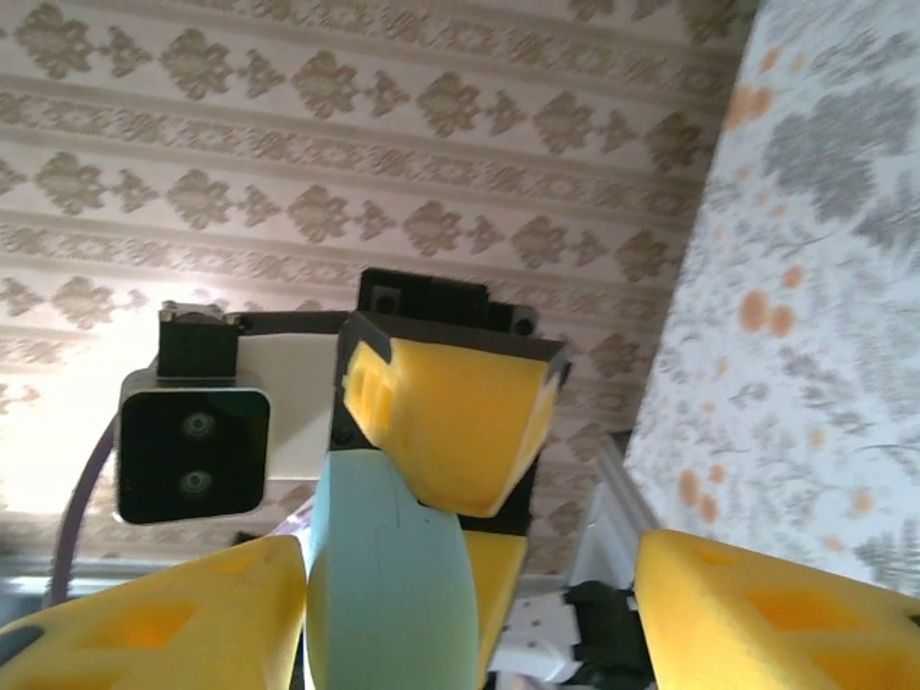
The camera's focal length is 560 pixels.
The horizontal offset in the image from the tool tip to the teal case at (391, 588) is 1.2cm to the left.
